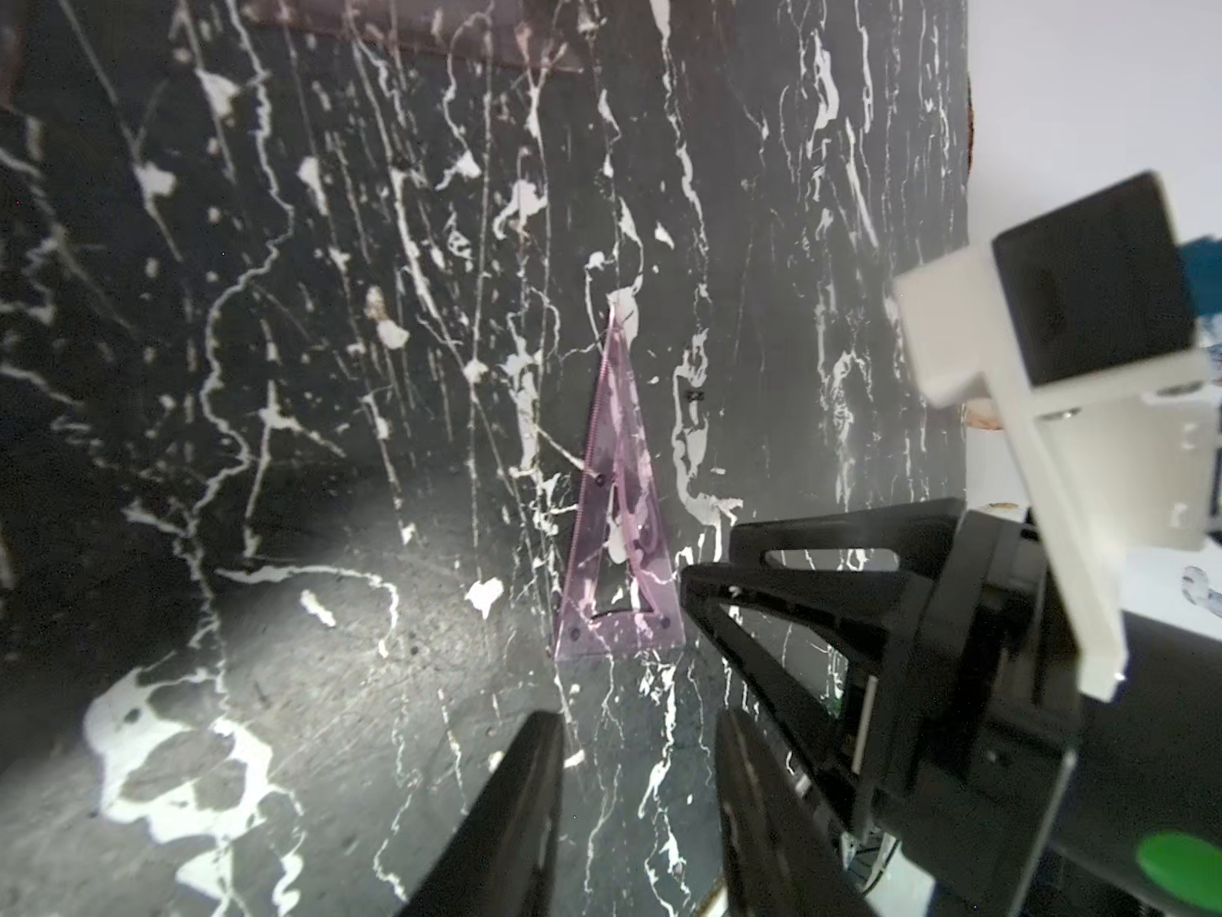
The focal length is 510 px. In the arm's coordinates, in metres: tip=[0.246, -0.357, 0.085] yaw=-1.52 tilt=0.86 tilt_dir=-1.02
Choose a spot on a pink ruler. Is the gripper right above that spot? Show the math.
Pink ruler: at (618, 488)
Spot straight below the gripper: (644, 738)
Offset right in the image ≈ 0.059 m (measured parallel to the ground, though from here the point appears left of the landing spot)
Offset up in the image ≈ 0.028 m
Image right, in the arm's axes = (cos(yaw), sin(yaw)) = (cos(-1.52), sin(-1.52)) = (0.051, -0.999)
Image up, in the arm's axes = (-sin(yaw), cos(yaw)) = (0.999, 0.051)
Move = offset right × image right + offset up × image up = 0.059 × (0.051, -0.999) + 0.028 × (0.999, 0.051) = (0.031, -0.058) m
Goal = tip + move = (0.246, -0.357) + (0.031, -0.058) = (0.277, -0.415) m
Distance to move = √(0.031² + (-0.058)²) = 0.066 m
Lined up (within 0.02 m)? 0.066 ≥ 0.02, so no
